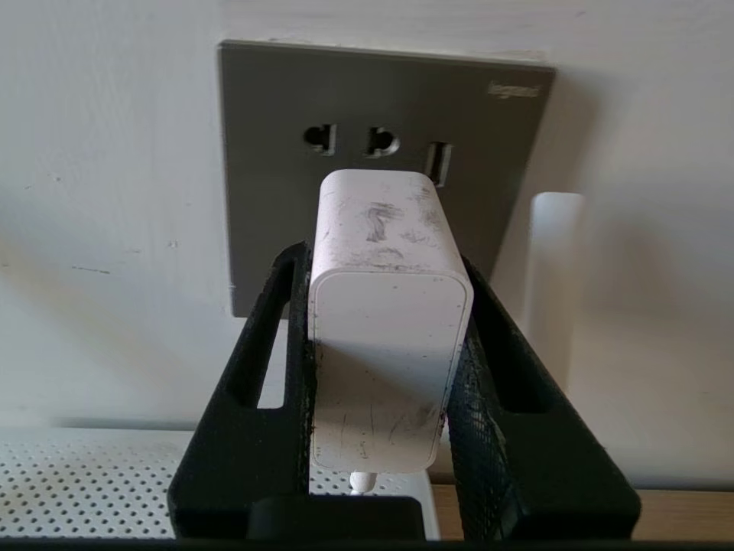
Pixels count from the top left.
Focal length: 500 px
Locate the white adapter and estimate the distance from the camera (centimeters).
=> <386, 321>, 10cm
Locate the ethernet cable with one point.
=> I don't see the ethernet cable anywhere in the frame.
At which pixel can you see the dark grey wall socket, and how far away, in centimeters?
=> <375, 115>, 14cm
